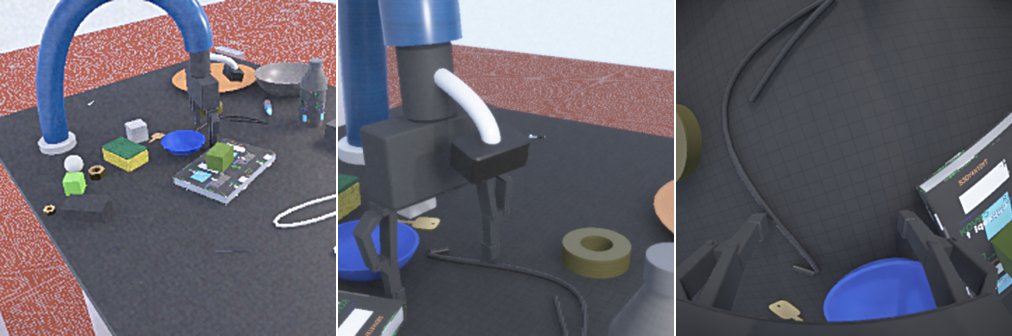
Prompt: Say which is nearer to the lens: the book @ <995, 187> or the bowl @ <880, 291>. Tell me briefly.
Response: Checking the book @ <995, 187> against the bowl @ <880, 291>, the one with less depth is the book.

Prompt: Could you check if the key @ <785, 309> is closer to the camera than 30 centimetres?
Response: Yes.

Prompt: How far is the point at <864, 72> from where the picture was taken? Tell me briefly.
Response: The distance between the lens and the point at <864, 72> is 12.5 centimetres.

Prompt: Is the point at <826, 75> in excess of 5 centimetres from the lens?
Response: Yes.

